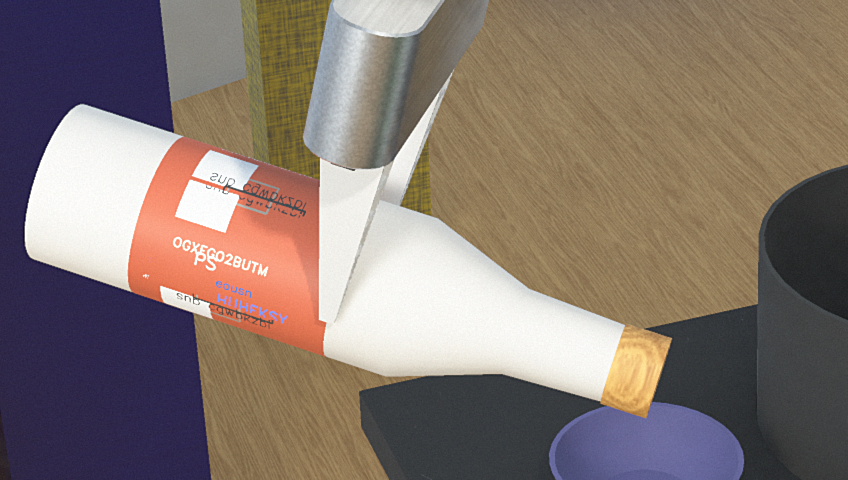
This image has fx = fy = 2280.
Distance from camera to the spot at 683,0 minus distance to the bottle near 267,266: what is it (feet)? 10.6 feet
What is the depth value of the spot at 29,272 (feet)? 7.2 feet
Which object, the spot at 764,315 or the spot at 613,251, has more distance to the camera? the spot at 613,251
